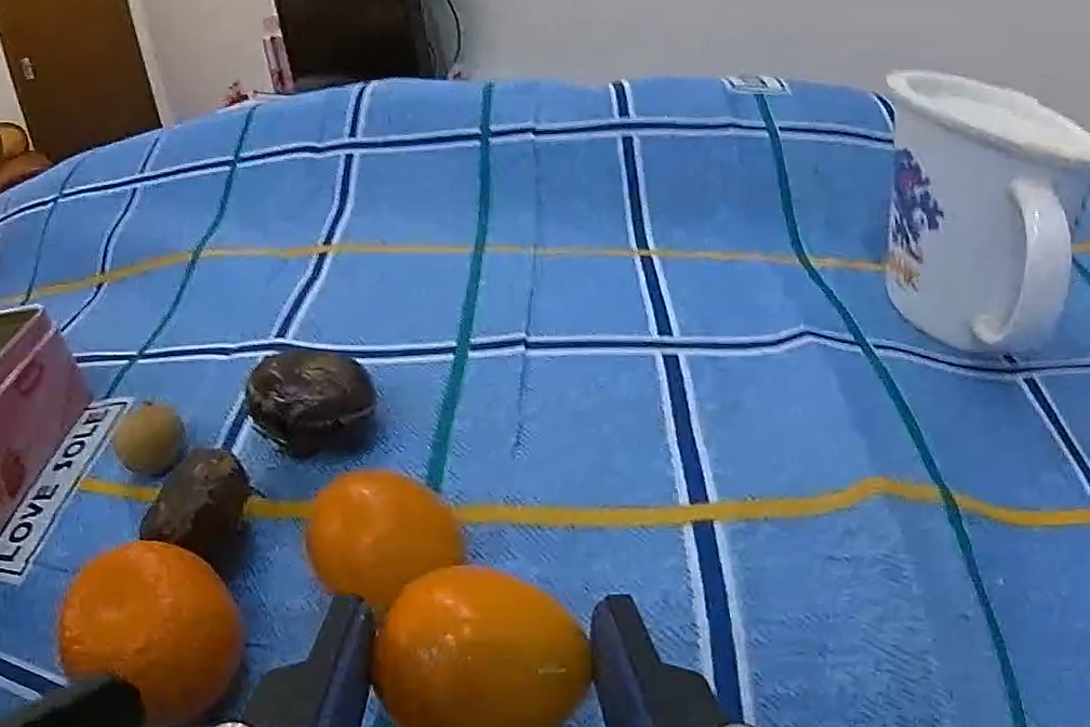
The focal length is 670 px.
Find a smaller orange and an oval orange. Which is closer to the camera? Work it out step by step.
Smaller orange: pixel (376, 533), depth ≈ 14.8 cm
Oval orange: pixel (479, 660), depth ≈ 10.6 cm
Compare the depths: 10.6 < 14.8
Closer: oval orange
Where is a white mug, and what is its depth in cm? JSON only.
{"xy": [989, 182], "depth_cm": 16.5}
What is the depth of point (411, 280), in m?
0.284
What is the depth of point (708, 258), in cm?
27.9
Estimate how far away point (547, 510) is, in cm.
18.1
